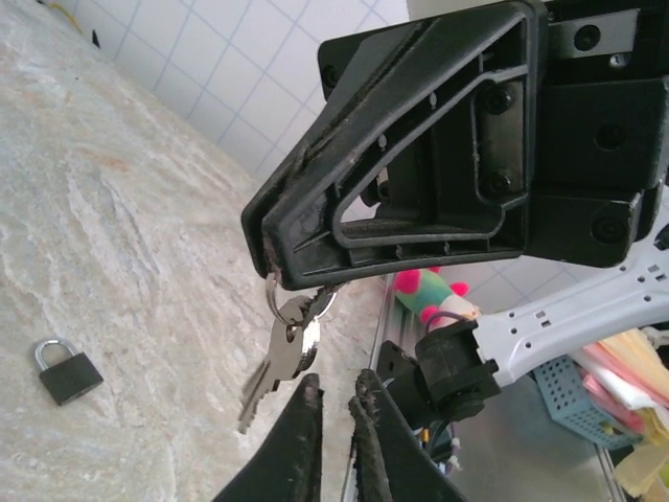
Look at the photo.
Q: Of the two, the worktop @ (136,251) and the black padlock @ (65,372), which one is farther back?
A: worktop
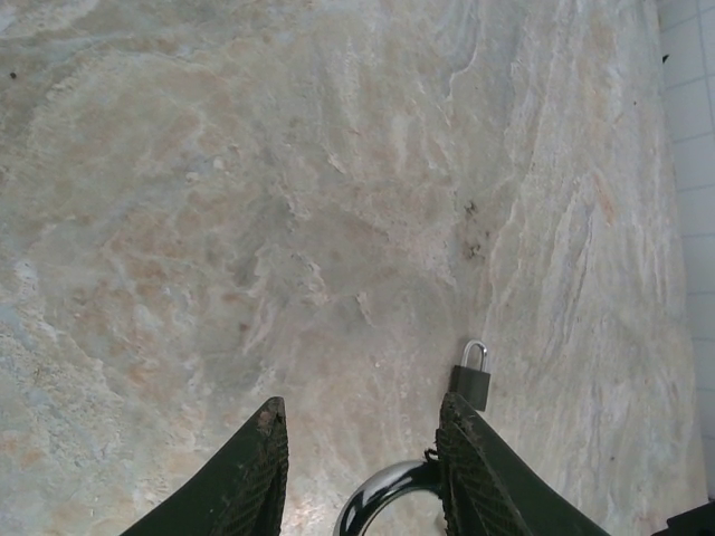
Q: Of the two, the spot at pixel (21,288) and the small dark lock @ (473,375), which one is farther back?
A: small dark lock @ (473,375)
